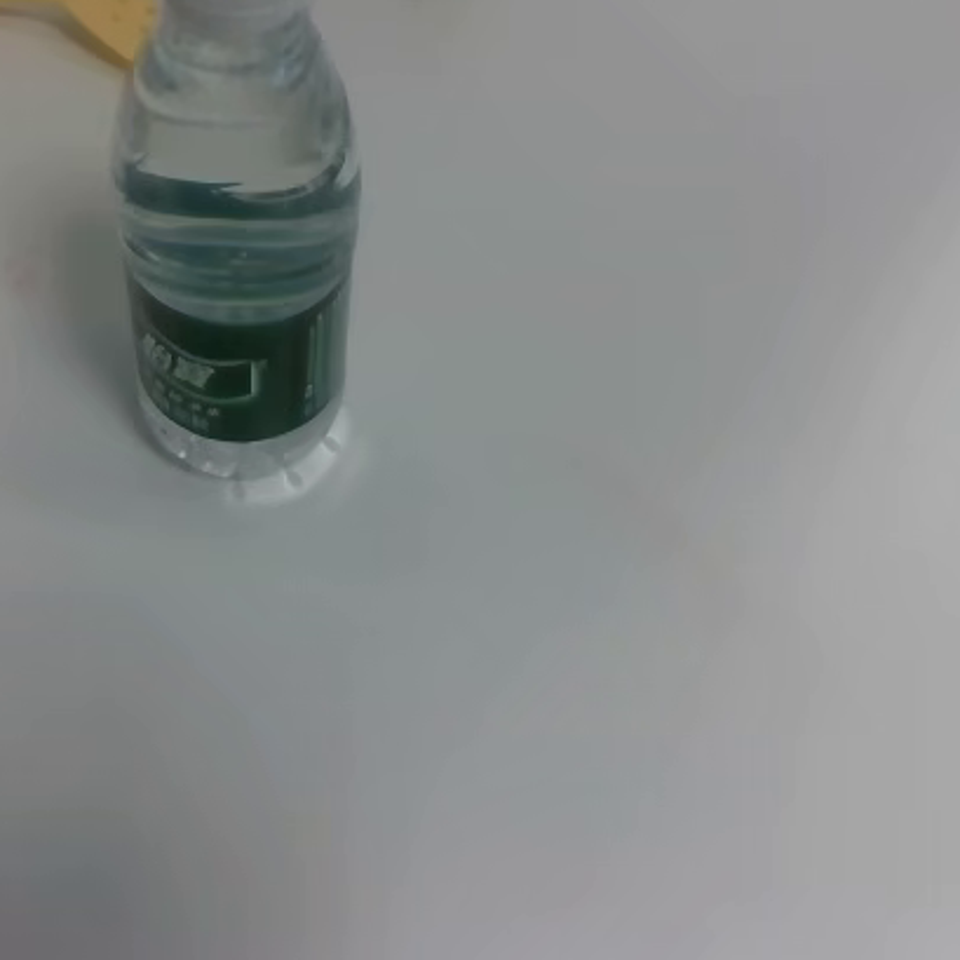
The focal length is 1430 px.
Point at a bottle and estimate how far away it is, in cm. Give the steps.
Location: (238, 184)
Edge pixels: (116, 185), (357, 185)
Apparent size = 357 − 116 = 241 px
Physical size ≈ 5.7 cm
Depth = focal length × physical size ÷ apparent size = 1430 × 5.7 ÷ 241 = 33.8 cm
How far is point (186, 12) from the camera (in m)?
0.291
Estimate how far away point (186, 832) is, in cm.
36.1
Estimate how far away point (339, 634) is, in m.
0.397
